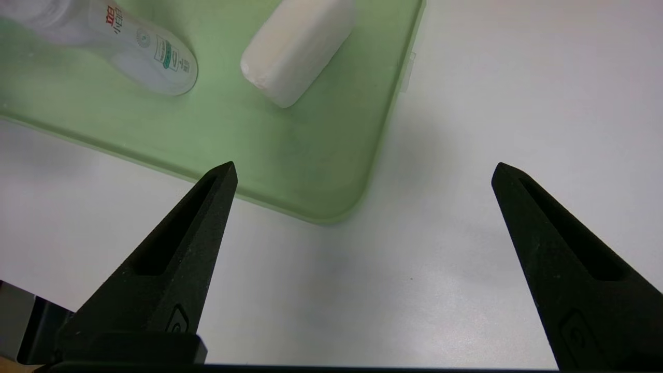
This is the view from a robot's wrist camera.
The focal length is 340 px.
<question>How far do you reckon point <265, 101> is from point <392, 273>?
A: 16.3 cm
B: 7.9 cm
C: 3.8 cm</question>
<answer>A</answer>
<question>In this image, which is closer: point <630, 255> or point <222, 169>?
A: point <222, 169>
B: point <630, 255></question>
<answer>A</answer>
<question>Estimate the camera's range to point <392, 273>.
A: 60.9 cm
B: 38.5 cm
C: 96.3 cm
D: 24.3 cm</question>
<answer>D</answer>
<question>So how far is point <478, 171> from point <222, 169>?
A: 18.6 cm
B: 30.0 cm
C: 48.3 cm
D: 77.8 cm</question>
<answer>A</answer>
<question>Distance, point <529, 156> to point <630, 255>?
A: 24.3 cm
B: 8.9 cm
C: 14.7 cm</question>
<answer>B</answer>
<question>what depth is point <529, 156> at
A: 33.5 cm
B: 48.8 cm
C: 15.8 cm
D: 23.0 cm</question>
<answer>D</answer>
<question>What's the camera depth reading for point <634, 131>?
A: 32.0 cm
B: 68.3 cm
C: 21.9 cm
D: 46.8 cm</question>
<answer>C</answer>
